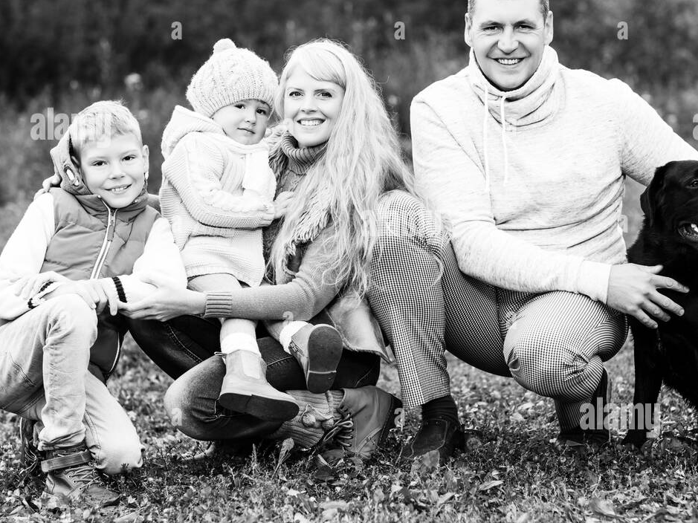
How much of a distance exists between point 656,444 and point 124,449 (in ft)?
7.01

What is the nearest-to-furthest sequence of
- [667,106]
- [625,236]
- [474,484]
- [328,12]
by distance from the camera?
1. [474,484]
2. [625,236]
3. [667,106]
4. [328,12]

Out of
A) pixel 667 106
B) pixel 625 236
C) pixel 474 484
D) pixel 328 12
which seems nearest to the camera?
pixel 474 484

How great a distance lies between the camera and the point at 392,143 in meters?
4.43

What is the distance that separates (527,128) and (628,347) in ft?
8.33

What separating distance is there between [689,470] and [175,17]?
13829mm

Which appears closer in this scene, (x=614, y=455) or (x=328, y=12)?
(x=614, y=455)

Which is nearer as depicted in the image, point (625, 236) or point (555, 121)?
point (555, 121)

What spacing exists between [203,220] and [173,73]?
12557 millimetres

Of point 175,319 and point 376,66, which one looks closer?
point 175,319

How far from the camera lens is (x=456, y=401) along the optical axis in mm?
5290

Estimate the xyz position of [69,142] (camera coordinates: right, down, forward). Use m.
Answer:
(-1.09, -0.46, 4.19)

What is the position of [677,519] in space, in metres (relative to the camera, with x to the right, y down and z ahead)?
(1.09, 0.86, 3.49)

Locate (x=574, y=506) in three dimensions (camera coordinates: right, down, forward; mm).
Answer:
(789, 859, 3692)

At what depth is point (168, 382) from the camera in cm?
605

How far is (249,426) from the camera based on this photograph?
13.9 feet

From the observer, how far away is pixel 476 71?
438 cm

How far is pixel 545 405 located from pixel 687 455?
113 cm

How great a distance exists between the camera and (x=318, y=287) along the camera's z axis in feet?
13.6

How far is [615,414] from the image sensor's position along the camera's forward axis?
503cm

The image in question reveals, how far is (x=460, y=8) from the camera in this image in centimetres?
1748

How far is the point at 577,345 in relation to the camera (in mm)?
4002

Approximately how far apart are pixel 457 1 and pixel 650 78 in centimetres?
348
